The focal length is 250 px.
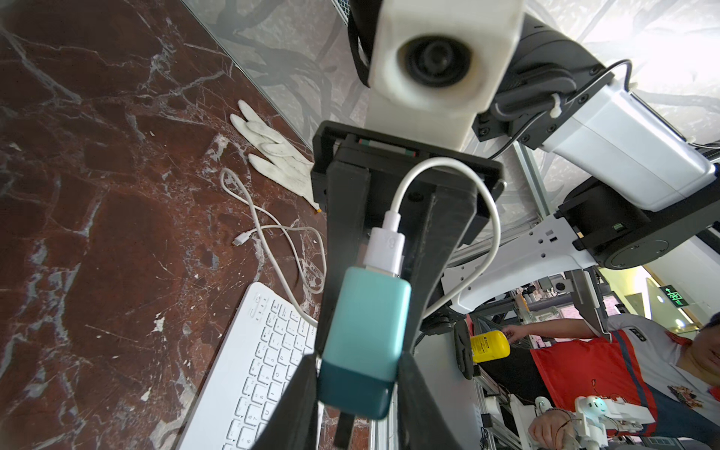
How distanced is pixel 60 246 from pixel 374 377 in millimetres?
258

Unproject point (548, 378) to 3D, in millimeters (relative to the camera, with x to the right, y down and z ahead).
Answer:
(814, 618, 1077)

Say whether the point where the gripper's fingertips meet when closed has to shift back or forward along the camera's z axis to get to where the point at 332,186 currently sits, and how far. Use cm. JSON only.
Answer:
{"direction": "forward", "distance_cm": 2.1}

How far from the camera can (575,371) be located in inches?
40.81

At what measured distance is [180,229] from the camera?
26.6cm

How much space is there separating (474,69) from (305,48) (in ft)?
1.84

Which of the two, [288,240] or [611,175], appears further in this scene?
[288,240]

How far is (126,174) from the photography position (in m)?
0.25

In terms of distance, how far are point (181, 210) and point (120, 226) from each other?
0.182ft

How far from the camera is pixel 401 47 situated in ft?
0.21

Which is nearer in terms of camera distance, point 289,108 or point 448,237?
point 448,237

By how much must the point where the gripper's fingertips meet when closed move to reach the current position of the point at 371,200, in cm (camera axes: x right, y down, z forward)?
(0.6, -6.2, 3.5)

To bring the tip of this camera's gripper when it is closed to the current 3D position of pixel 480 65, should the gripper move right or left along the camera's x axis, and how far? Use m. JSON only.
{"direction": "right", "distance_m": 0.029}

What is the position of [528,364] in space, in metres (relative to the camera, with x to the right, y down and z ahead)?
(0.766, 0.595, 1.136)

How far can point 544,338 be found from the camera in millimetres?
1191

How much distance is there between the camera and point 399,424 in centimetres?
8.5

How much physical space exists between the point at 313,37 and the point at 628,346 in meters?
1.49

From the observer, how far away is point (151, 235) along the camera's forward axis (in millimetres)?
243

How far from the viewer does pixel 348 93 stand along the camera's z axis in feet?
1.85

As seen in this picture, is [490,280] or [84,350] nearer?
[84,350]

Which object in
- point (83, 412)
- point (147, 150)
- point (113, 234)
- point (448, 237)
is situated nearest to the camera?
point (448, 237)

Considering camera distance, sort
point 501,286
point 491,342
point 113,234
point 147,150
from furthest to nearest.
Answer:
point 491,342, point 501,286, point 147,150, point 113,234

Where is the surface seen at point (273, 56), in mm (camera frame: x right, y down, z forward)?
(-178, -328, 529)

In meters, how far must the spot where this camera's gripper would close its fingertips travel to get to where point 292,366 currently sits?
0.25

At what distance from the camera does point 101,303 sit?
0.646 feet

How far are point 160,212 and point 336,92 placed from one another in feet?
1.42

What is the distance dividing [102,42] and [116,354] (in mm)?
310
